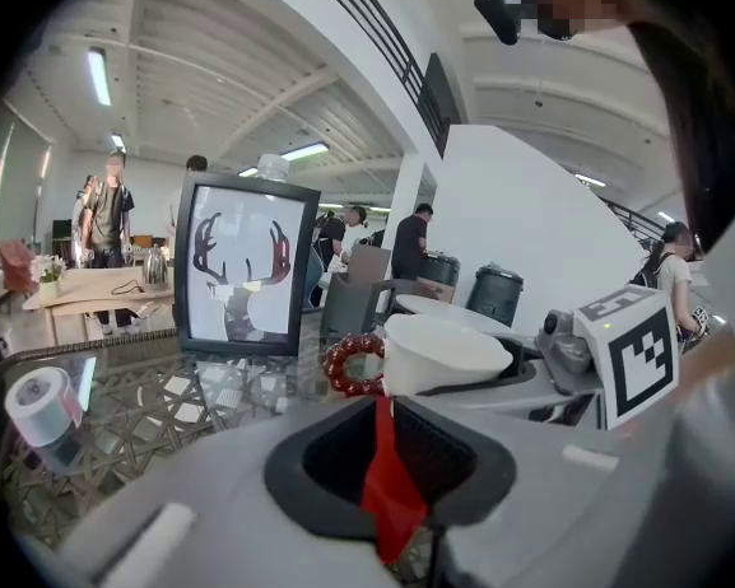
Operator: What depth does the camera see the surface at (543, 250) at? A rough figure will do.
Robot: Estimated at 201 centimetres.
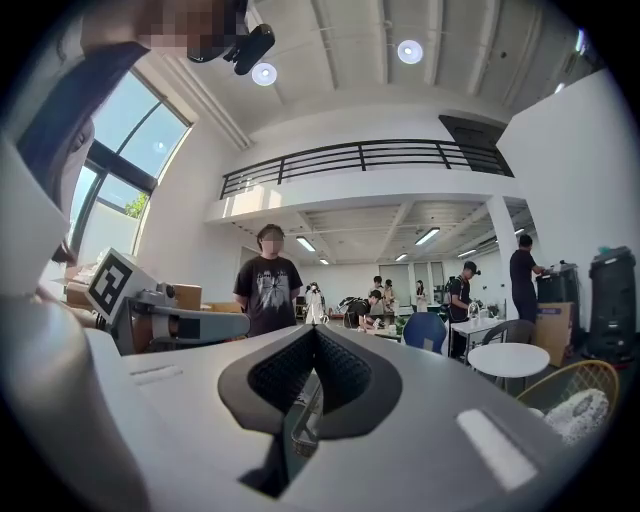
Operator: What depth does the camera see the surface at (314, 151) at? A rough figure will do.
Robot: Estimated at 266 centimetres.
